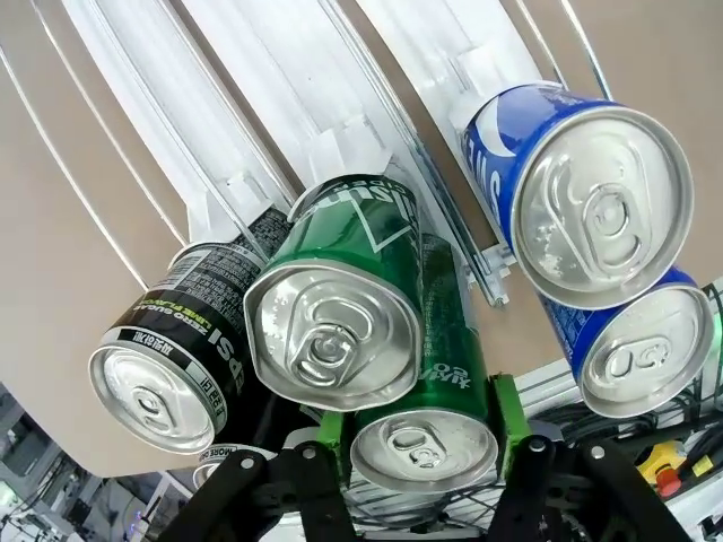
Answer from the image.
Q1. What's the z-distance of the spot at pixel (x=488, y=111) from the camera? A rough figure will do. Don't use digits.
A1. One hundred thirty millimetres.

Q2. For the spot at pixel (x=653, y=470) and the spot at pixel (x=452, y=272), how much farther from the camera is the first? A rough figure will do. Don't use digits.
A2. Two hundred eighty-two millimetres.

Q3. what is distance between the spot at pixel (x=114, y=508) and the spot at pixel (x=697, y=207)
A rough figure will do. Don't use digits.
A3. Three thousand two hundred eighty-one millimetres.

